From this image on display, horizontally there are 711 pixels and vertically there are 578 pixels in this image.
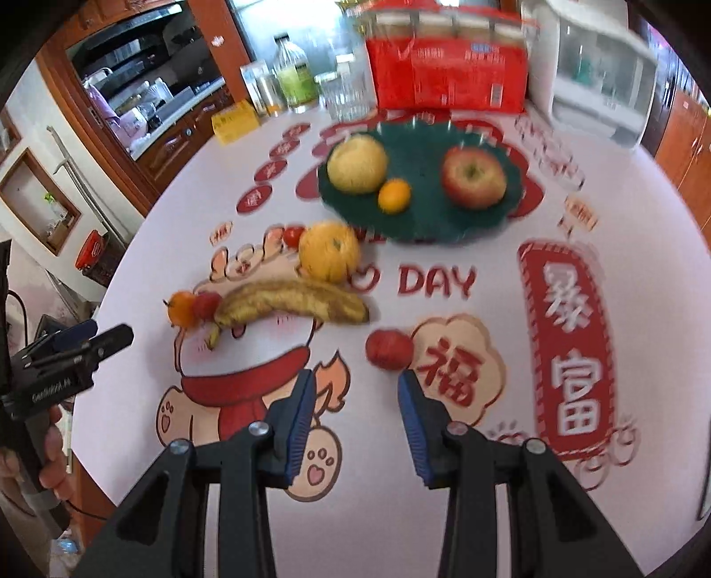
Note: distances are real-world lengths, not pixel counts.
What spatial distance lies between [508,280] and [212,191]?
455 mm

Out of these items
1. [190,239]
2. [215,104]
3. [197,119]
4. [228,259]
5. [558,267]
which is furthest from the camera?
[215,104]

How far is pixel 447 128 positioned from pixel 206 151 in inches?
21.10

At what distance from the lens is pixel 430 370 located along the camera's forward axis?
0.655 ft

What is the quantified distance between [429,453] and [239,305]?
0.665 ft

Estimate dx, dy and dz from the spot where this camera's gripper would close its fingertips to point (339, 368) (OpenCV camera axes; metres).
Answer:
(-0.015, 0.014, 0.084)

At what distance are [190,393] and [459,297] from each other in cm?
27.2

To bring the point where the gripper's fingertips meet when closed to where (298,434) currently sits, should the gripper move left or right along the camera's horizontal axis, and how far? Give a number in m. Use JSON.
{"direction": "left", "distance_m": 0.021}

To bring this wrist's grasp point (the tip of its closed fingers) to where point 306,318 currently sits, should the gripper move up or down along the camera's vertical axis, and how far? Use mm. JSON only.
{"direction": "up", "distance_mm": 25}

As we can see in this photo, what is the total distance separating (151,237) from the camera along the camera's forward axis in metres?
0.379

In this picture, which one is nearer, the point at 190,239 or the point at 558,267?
the point at 558,267

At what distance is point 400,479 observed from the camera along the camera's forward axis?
0.166 metres

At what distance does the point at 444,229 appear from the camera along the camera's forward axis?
0.244 meters

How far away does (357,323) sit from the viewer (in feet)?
0.691

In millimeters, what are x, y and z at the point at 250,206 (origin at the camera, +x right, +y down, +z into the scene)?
(-146, -137, 337)

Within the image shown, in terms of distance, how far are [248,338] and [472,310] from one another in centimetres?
20.4

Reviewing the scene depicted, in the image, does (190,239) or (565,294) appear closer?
(565,294)

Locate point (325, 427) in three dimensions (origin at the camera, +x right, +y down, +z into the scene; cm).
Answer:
(-2.4, 9.4, 19.4)

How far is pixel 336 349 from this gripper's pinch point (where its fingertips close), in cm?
9.4

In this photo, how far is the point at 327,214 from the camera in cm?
29.7

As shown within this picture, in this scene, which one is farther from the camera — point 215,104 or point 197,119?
point 215,104

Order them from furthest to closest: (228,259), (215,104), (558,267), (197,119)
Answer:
(215,104), (197,119), (228,259), (558,267)

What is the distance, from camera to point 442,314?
0.715 feet

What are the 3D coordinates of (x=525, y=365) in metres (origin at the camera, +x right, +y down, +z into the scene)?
(0.135, 0.048, 0.184)

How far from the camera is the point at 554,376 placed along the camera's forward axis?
17.3 centimetres

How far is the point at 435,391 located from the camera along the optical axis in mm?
191

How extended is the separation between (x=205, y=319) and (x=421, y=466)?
0.240 m
